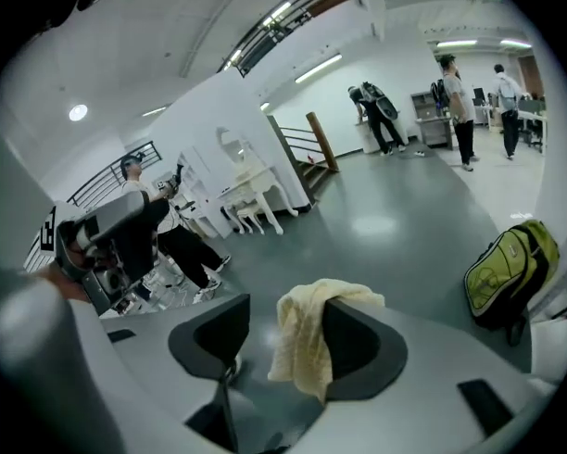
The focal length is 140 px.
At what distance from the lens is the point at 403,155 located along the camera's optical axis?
1864 millimetres

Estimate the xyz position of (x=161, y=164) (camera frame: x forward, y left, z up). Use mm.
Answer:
(3462, 3908, 2024)

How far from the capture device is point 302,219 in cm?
176.1

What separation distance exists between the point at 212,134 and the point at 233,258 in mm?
1800

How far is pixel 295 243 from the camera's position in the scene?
4.642ft

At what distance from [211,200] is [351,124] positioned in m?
3.701

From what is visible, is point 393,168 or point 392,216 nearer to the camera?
point 392,216

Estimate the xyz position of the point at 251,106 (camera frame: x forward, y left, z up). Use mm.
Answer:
(1286, 360, 1370)

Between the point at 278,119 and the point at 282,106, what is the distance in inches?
15.86

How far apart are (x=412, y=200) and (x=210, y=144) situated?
8.706ft

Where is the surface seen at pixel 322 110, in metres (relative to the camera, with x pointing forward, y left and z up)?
(2.967, -1.016, 3.013)

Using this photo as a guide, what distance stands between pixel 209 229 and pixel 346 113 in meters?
4.320

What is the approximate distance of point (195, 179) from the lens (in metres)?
2.520

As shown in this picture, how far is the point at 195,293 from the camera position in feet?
5.036

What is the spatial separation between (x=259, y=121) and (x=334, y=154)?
2960 mm

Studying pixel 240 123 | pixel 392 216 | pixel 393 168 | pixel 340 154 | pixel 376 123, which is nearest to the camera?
pixel 392 216

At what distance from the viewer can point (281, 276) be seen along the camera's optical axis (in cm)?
111.8

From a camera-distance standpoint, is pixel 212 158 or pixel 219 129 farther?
pixel 212 158

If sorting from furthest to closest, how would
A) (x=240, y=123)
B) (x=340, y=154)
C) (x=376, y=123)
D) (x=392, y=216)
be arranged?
(x=340, y=154) → (x=376, y=123) → (x=240, y=123) → (x=392, y=216)

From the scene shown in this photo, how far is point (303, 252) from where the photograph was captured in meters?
1.237

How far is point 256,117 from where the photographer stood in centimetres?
135.2

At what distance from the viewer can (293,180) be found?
1680 millimetres
